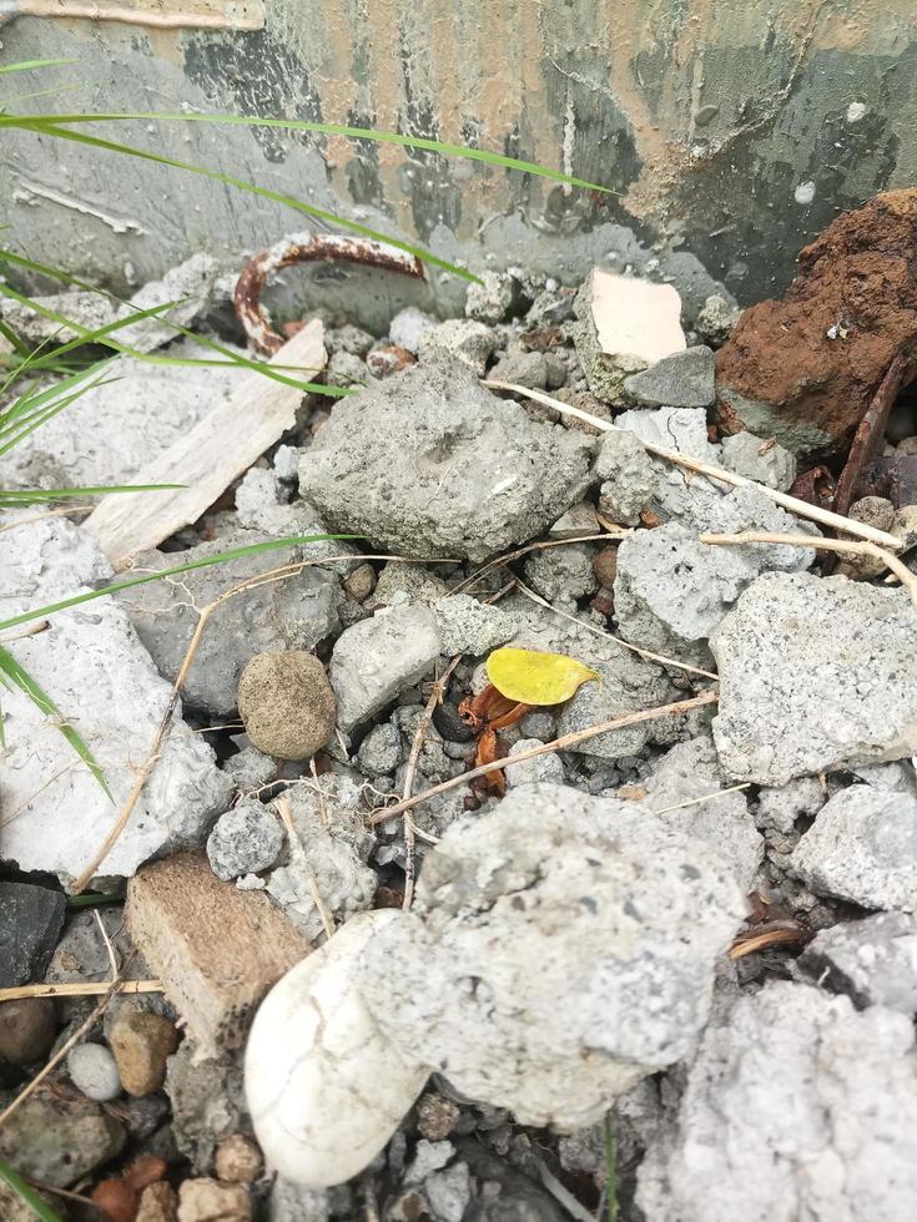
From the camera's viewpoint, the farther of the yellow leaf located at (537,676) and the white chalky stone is the yellow leaf.
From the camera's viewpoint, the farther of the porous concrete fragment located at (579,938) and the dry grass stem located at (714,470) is the dry grass stem.
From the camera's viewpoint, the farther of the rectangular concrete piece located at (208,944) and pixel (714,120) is pixel (714,120).
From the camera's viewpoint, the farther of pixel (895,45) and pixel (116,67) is pixel (116,67).
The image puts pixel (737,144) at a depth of 13.3 inches.
